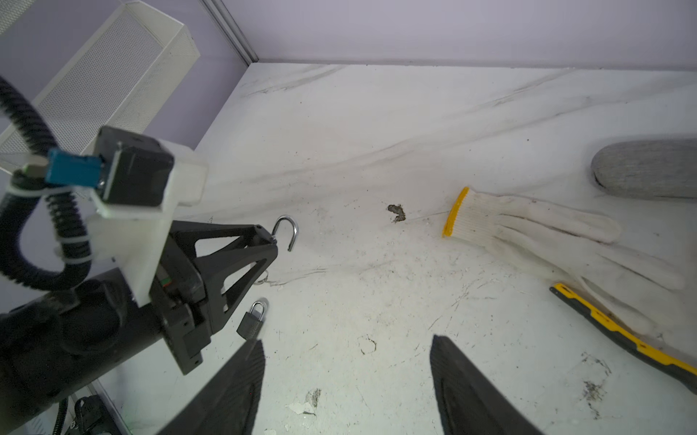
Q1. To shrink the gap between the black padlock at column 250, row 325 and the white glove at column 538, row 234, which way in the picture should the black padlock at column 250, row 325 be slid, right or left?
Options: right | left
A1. right

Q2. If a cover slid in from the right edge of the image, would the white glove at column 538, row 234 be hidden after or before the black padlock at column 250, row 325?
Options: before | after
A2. before

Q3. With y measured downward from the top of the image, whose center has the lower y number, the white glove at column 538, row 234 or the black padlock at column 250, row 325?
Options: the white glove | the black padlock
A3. the white glove

